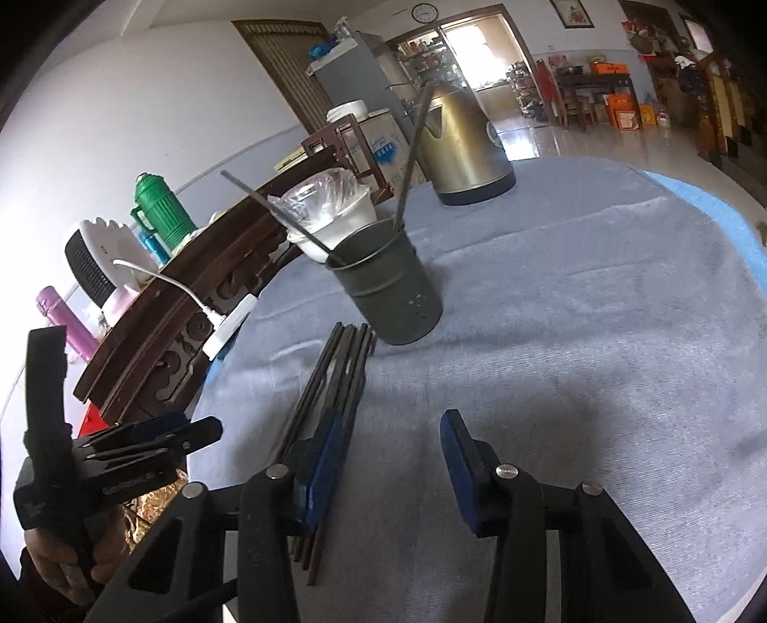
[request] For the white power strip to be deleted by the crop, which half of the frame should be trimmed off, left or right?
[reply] Left.
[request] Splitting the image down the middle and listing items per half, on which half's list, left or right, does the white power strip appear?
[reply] Left.
